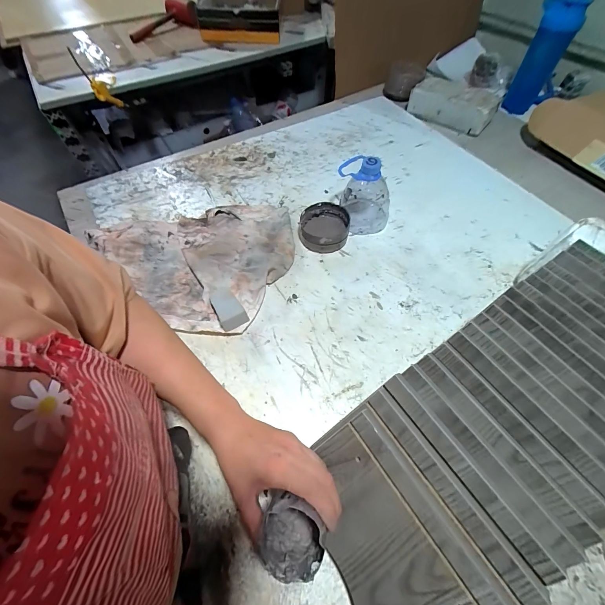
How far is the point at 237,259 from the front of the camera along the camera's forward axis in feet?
1.711

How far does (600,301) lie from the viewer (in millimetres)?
355

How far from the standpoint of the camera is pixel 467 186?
65.0 centimetres

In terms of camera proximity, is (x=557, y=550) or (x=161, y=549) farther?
(x=557, y=550)

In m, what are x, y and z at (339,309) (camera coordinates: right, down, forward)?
(0.061, 0.011, 0.489)

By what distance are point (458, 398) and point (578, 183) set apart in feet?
2.189

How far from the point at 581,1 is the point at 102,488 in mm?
1103

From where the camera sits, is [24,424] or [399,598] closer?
[24,424]

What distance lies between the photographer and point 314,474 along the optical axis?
0.890 feet

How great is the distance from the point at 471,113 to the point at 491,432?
2.591ft

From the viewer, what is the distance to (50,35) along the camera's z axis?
1.273m

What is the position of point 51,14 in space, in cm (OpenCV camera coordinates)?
(-111.6, -127.8, 131.2)

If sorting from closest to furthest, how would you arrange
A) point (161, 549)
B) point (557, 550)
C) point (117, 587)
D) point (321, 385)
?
point (117, 587) → point (161, 549) → point (557, 550) → point (321, 385)

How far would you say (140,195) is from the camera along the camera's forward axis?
652mm

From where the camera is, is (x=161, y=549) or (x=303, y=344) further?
(x=303, y=344)

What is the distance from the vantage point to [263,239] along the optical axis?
546 mm

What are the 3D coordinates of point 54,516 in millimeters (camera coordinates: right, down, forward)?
(-110, 95, 131)

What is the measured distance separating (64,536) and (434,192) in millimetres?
749

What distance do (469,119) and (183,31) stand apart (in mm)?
1395

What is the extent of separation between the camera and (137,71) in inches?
46.28

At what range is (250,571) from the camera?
1.018ft

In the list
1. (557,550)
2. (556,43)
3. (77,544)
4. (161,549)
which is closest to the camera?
(77,544)

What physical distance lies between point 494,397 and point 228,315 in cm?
34.7
